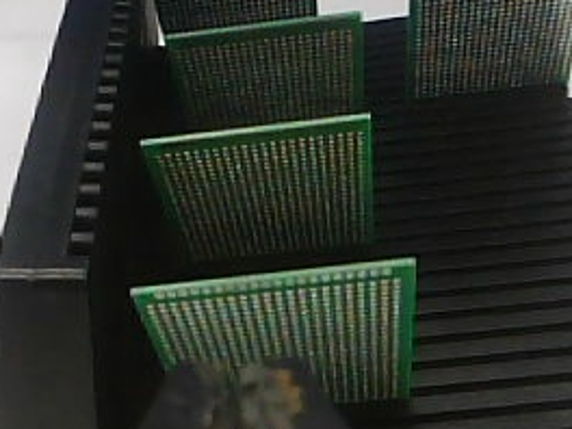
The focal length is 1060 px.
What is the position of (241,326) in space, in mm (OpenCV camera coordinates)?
(-10, 26, 245)

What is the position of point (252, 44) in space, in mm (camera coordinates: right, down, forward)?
(-10, -53, 329)

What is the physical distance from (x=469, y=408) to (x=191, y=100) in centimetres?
13.6

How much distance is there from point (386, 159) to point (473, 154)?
0.098ft

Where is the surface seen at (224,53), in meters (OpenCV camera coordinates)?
(-0.019, -0.051, 0.331)

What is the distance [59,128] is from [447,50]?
167mm

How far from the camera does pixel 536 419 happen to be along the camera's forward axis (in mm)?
277

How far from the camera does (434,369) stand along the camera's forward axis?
296 mm

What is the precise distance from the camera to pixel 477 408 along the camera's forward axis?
281 millimetres

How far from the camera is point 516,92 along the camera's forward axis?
0.406 m

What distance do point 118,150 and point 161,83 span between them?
9.0cm

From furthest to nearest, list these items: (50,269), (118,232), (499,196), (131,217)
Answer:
(499,196)
(131,217)
(118,232)
(50,269)

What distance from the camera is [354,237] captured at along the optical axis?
33.4cm

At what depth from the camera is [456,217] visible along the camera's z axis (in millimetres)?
346

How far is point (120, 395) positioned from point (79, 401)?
29 mm

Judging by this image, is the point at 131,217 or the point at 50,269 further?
the point at 131,217

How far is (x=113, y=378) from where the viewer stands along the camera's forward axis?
257mm

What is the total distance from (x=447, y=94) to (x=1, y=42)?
22.9 cm

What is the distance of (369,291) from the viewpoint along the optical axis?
23.4 cm

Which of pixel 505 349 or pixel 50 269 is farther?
pixel 505 349

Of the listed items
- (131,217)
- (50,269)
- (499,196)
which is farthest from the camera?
(499,196)

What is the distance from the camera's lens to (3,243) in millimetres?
232
